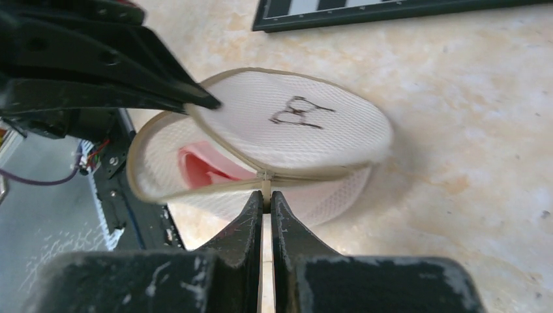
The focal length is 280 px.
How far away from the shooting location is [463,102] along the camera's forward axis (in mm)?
242

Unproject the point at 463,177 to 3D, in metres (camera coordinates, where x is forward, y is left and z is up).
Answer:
(0.230, -0.154, -0.015)

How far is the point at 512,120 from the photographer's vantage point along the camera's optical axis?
22.2cm

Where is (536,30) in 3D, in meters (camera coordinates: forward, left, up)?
(0.228, -0.212, 0.104)

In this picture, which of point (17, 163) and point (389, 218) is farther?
point (17, 163)

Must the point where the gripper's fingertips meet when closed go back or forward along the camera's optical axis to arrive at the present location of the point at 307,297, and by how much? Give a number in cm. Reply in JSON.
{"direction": "back", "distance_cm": 11.7}

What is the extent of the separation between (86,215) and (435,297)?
1.874 feet

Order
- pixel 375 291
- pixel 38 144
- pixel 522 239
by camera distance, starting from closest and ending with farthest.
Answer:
pixel 375 291
pixel 522 239
pixel 38 144

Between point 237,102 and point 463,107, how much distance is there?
0.633 feet

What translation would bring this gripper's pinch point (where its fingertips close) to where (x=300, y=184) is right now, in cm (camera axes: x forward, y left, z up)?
(1.3, -1.7, 0.6)

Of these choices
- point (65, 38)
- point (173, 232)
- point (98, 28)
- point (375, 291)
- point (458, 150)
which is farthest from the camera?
point (173, 232)

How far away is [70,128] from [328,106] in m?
0.423

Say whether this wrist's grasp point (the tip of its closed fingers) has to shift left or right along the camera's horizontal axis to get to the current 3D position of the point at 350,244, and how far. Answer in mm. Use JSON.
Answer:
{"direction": "right", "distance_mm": 73}

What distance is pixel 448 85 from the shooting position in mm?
251

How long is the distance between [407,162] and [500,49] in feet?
0.398

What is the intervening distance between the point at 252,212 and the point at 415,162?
7.70 inches

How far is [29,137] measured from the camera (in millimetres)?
680

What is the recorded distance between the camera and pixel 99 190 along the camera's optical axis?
0.477 meters

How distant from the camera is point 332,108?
22.3 centimetres

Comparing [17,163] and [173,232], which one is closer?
[173,232]

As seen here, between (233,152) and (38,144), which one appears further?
(38,144)

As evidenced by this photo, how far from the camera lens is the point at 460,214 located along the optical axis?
226mm

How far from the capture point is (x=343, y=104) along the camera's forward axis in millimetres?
232

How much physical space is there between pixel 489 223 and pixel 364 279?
24.2 centimetres

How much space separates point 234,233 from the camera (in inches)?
3.49

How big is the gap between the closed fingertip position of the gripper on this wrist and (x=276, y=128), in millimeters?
61

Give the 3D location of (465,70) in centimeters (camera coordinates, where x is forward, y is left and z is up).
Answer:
(24.7, -16.7, 7.8)
